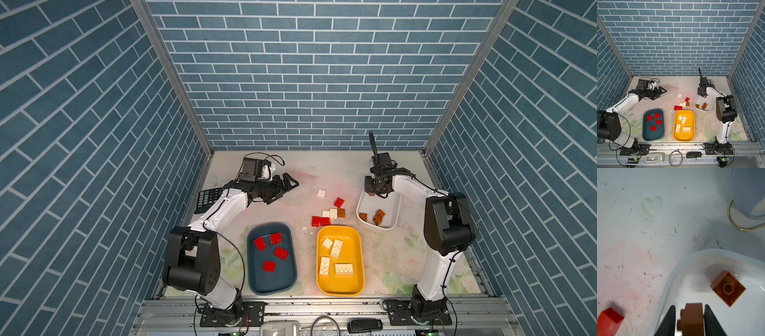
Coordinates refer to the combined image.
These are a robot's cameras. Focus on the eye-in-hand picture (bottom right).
In the photo, the upturned brown lego at <728, 288> is found to the right of the gripper.
Ignoring sideways offset, the upturned brown lego at <728, 288> is ahead of the fingertips along the tool axis by 35mm.
